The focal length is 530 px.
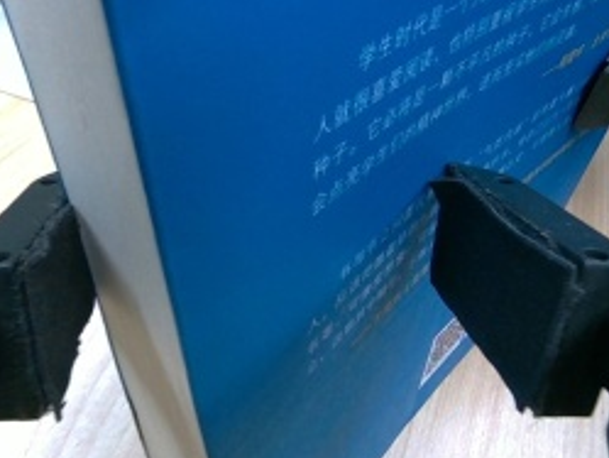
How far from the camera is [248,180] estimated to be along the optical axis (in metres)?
0.059

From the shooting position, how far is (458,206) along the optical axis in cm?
9.7

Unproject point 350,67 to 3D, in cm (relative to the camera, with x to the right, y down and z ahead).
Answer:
(0.5, -2.0, 6.5)

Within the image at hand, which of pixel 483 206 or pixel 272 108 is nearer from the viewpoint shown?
pixel 272 108

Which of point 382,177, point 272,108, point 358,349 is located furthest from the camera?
point 358,349

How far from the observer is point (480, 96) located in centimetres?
11.1

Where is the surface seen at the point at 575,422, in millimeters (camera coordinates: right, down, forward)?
(95, 68, 203)

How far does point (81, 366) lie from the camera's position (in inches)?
7.41

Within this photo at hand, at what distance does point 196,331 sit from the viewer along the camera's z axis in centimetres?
6.4

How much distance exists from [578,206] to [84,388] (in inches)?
9.68

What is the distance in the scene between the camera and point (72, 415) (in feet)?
0.578

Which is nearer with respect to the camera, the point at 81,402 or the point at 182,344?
the point at 182,344

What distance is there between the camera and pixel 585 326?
0.080 meters

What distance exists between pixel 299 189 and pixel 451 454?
0.505 ft

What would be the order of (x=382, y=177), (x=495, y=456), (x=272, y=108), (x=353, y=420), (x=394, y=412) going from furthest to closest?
(x=495, y=456)
(x=394, y=412)
(x=353, y=420)
(x=382, y=177)
(x=272, y=108)

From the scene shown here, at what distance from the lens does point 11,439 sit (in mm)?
167

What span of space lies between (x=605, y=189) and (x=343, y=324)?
0.251m

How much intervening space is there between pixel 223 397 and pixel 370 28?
0.172 ft

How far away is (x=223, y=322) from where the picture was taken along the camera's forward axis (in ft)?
0.220

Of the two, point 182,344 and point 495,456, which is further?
point 495,456

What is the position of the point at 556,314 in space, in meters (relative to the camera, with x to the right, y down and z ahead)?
(0.035, 0.012, 0.080)

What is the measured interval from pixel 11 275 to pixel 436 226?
0.248ft
